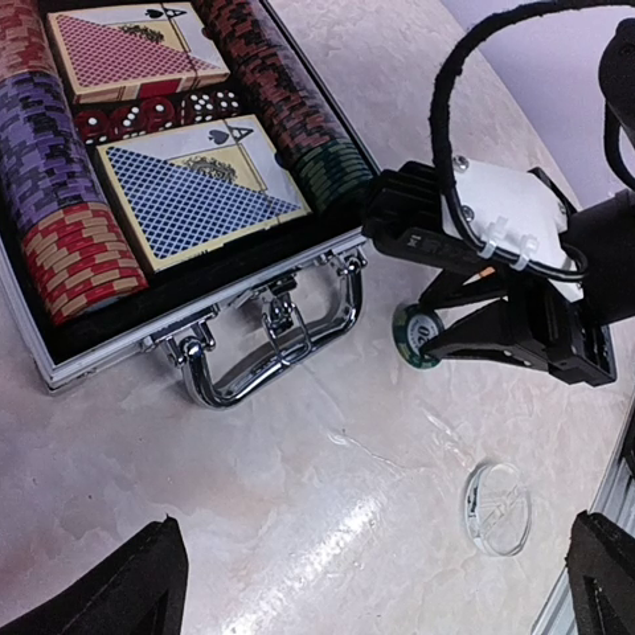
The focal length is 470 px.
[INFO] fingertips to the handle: 13.2 centimeters.
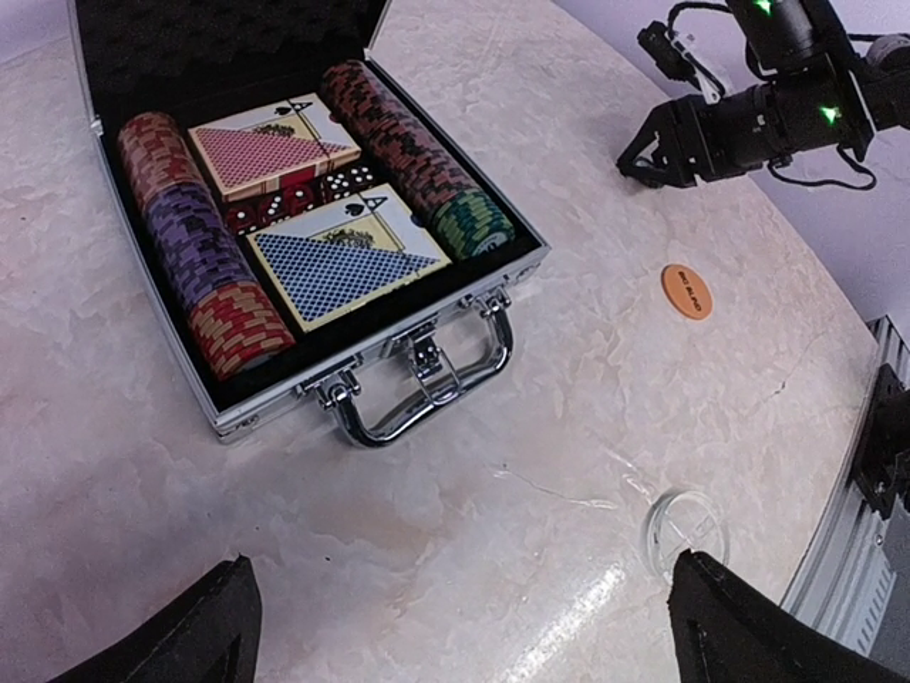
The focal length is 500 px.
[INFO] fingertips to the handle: 15.2 centimeters.
